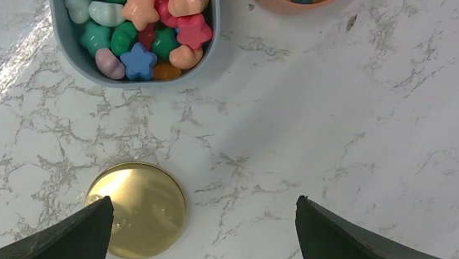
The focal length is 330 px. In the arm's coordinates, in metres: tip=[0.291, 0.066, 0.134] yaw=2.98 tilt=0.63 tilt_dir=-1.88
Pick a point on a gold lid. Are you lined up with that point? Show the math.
Gold lid: pixel (148, 200)
Going straight down, the gripper lands at: (188, 152)
Error right in the picture ≈ -0.034 m
Error up in the picture ≈ -0.037 m
Picture right, in the arm's axes = (cos(yaw), sin(yaw)) = (cos(2.98), sin(2.98)) = (-0.987, 0.161)
Picture up, in the arm's axes = (-sin(yaw), cos(yaw)) = (-0.161, -0.987)
Move = error right × picture right + error up × picture up = -0.034 × (-0.987, 0.161) + (-0.037) × (-0.161, -0.987) = (0.040, 0.031) m
New position = tip + move = (0.291, 0.066) + (0.040, 0.031) = (0.331, 0.097) m
Length of the move = √(0.040² + 0.031²) = 0.051 m
Lined up (within 0.02 m)? 0.051 ≥ 0.02, so no
